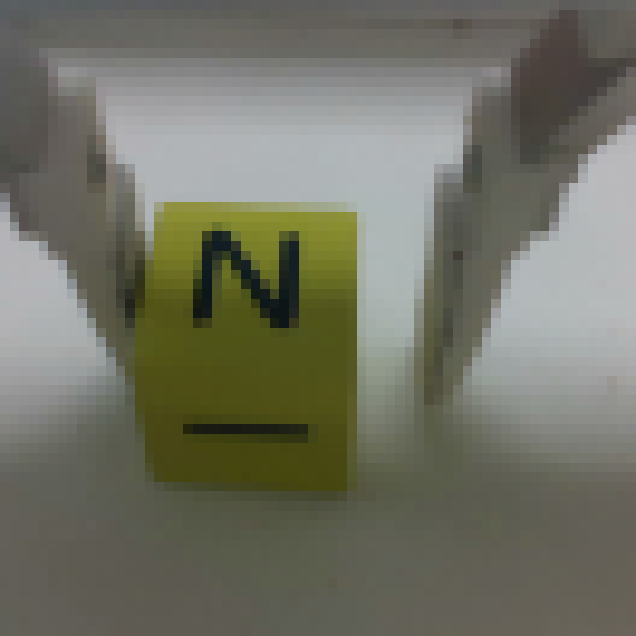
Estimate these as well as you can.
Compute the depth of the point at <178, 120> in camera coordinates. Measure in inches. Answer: 9.3 inches
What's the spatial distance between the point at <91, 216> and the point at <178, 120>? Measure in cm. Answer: 8.3 centimetres
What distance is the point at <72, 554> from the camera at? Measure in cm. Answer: 16.6 centimetres
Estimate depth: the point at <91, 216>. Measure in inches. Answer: 6.3 inches
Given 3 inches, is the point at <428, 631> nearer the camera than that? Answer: No
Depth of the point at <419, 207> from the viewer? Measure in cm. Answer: 22.0 centimetres
